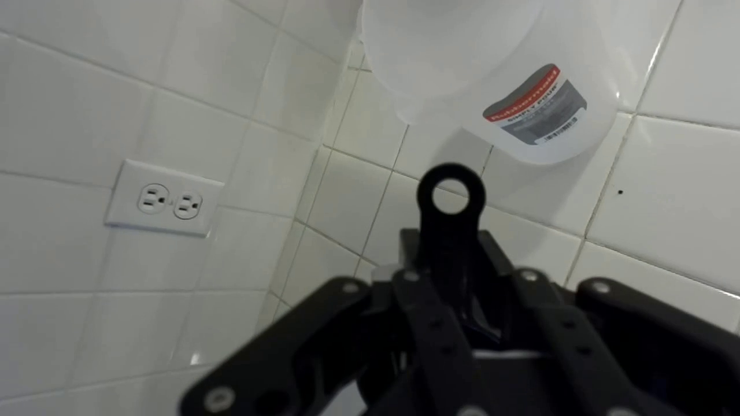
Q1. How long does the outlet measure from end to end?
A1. The estimated length of the outlet is 11.1 centimeters.

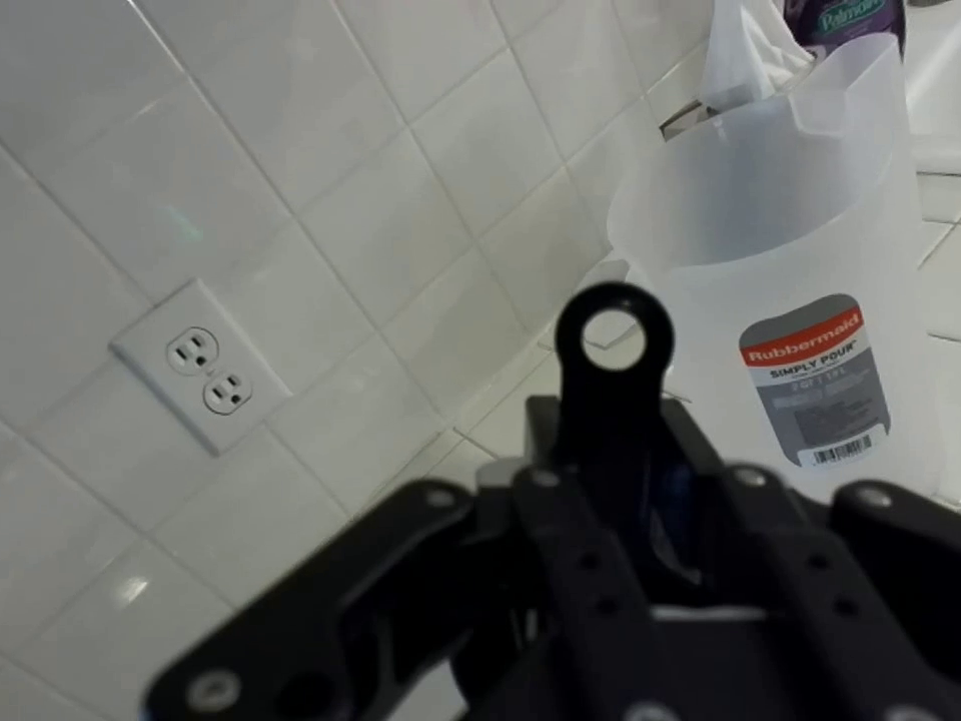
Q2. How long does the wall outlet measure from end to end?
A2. The estimated length of the wall outlet is 11.2 centimeters.

